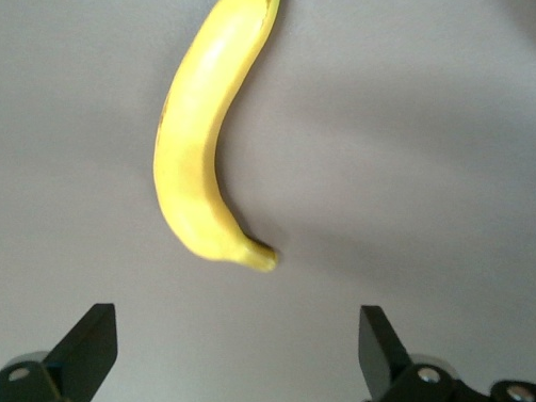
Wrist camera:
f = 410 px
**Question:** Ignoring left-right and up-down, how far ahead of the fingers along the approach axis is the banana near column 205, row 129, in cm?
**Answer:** 9.4

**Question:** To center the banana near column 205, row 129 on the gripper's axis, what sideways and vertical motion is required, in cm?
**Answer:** 2.5 left, 7.9 up

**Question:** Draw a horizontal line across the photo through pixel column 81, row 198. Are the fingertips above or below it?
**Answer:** below

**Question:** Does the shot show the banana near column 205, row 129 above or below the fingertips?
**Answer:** above

